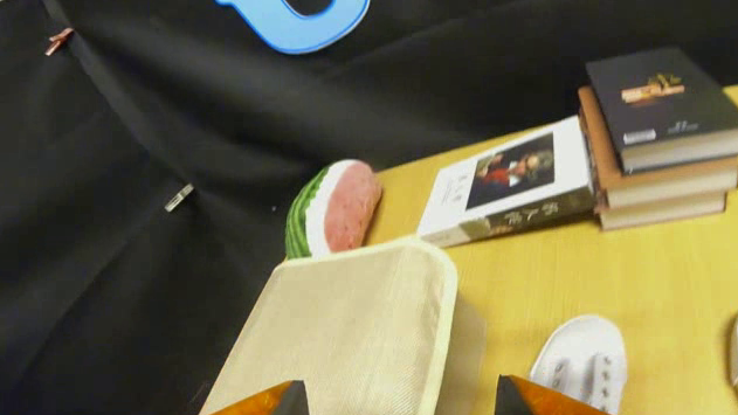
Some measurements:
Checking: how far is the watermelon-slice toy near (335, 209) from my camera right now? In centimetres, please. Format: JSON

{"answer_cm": 64}

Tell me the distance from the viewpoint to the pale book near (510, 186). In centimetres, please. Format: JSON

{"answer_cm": 50}

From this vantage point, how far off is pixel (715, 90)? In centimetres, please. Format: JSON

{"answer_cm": 31}

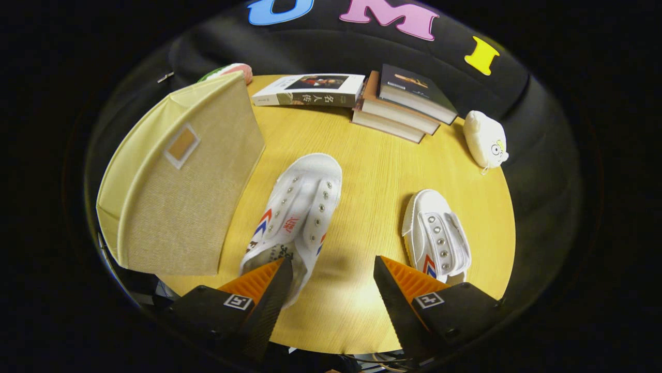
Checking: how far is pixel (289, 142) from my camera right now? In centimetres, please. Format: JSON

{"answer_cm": 31}

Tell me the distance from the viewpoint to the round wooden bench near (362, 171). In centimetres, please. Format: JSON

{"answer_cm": 29}

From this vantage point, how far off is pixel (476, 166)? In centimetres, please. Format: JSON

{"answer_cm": 33}

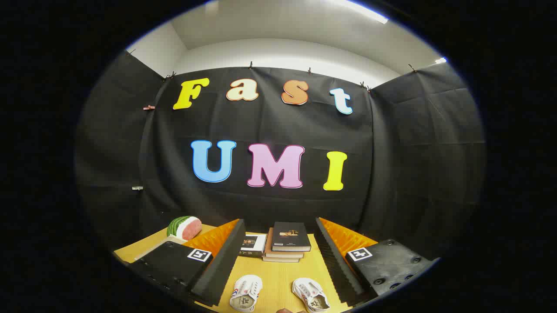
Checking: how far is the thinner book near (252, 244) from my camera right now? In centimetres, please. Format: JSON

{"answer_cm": 56}

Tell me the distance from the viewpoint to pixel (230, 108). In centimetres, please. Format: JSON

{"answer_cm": 92}

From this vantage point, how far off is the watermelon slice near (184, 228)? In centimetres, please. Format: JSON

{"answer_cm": 52}

